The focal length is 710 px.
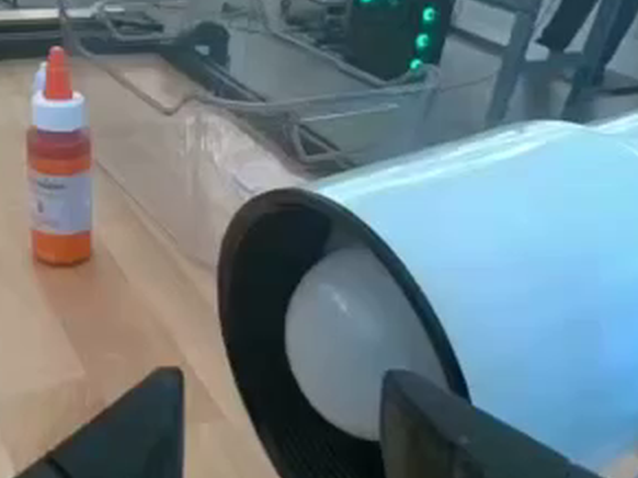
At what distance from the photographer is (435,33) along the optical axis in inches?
136.04

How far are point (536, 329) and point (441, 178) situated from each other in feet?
0.141

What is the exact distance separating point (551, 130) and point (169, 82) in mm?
527

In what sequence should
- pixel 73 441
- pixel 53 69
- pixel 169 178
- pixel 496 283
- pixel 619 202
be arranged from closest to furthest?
1. pixel 73 441
2. pixel 496 283
3. pixel 619 202
4. pixel 53 69
5. pixel 169 178

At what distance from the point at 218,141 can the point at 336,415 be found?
0.893 ft

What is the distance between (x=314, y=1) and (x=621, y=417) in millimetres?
3771

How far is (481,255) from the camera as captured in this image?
0.529 feet

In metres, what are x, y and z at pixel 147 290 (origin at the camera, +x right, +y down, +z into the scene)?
(-0.095, 0.028, 0.381)

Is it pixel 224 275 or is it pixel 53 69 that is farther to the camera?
pixel 53 69

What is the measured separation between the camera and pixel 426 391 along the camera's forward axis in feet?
0.317

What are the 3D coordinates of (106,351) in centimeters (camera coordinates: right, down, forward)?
(-10.3, 5.4, 32.8)

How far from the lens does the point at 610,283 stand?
175mm

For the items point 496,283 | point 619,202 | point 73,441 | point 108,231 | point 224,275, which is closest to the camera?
point 73,441

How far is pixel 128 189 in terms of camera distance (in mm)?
477

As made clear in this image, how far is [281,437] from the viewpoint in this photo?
220 mm

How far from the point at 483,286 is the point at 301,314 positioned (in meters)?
0.059

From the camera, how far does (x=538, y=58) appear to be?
12.182 ft

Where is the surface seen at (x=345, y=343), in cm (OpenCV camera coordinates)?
(0.6, 2.8, 18.9)

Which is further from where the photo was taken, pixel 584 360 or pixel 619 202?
pixel 619 202

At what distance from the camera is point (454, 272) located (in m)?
0.155

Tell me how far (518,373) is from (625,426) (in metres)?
0.046

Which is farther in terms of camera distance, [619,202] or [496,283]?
[619,202]

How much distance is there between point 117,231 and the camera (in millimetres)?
428
